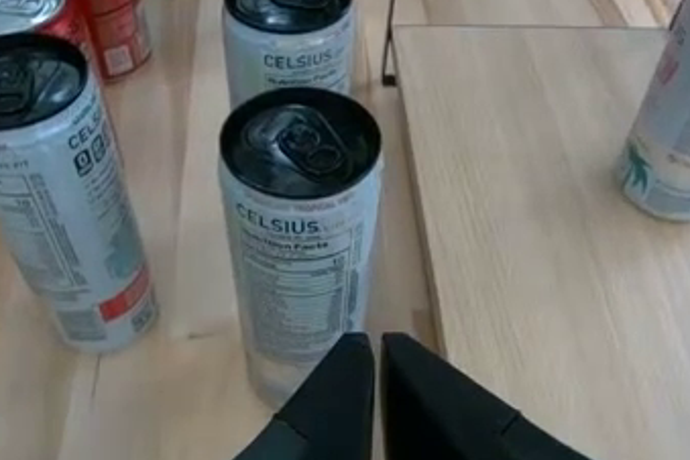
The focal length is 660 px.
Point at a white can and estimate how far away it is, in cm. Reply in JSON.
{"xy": [298, 137], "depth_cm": 22.3}
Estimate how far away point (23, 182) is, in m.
0.238
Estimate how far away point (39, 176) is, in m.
0.238
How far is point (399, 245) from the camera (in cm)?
39.1
